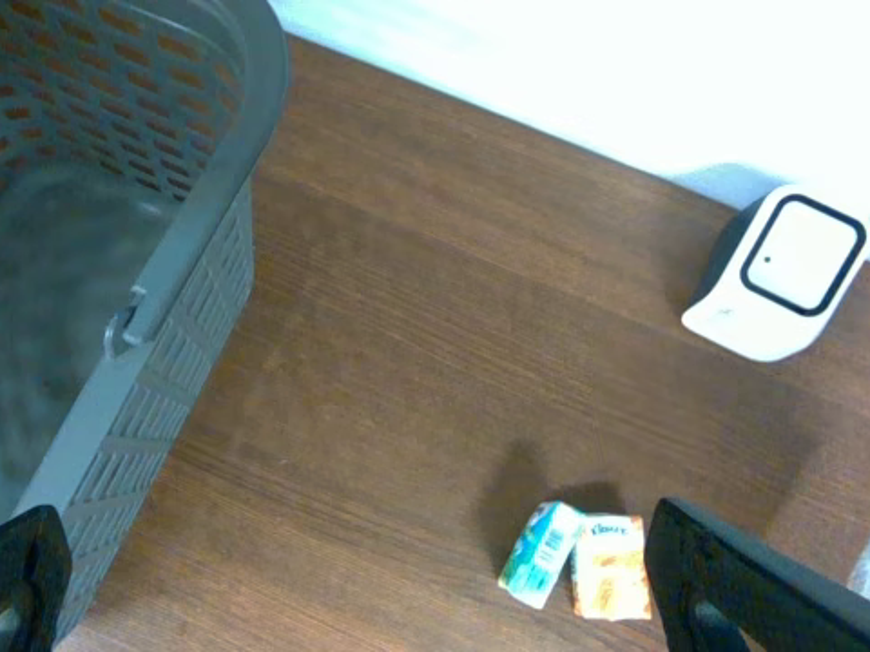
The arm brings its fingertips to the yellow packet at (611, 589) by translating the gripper 0.19 meters right, 0.31 meters down and 0.25 meters forward.
